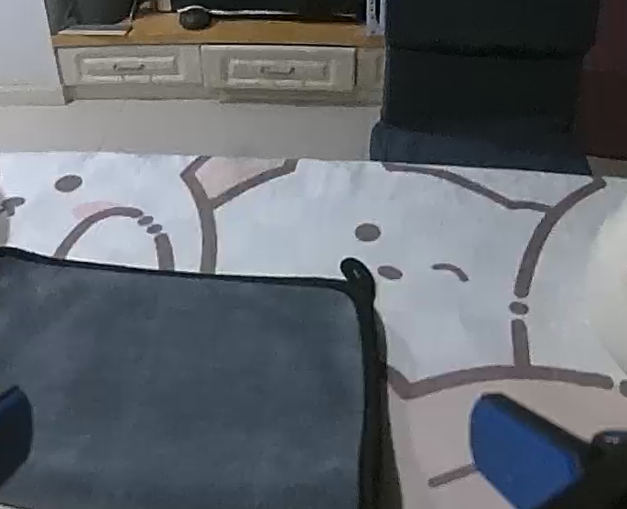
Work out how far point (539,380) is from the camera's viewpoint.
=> ~16.5 in
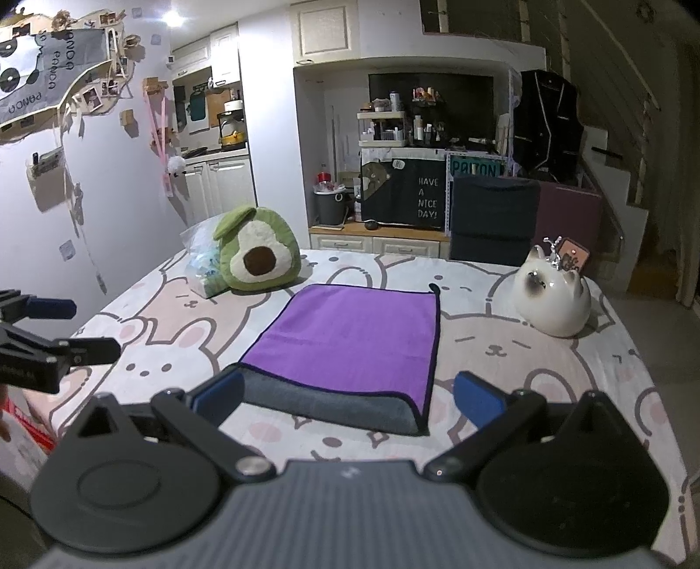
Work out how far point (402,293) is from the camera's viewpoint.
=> ~25.8 in
